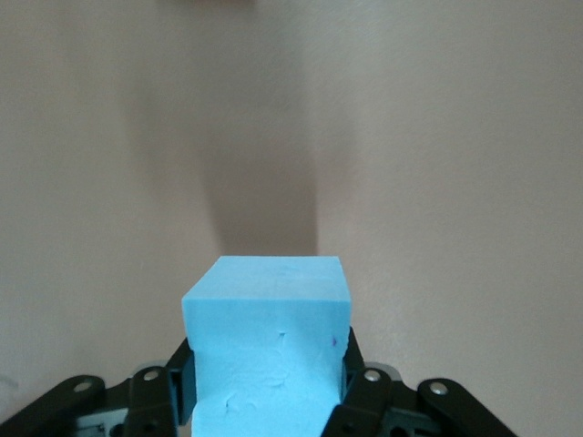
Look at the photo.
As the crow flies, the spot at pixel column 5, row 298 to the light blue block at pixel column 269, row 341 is 24.8 centimetres.
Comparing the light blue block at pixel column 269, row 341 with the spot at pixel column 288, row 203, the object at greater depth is the spot at pixel column 288, row 203.
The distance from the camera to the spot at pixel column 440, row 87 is 21.6 centimetres.
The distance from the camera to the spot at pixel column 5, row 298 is 26.3 centimetres.
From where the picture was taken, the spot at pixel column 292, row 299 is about 12.6 centimetres away.
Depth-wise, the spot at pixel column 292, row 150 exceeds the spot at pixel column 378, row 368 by 11.1 centimetres.
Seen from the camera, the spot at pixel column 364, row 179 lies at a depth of 22.9 centimetres.
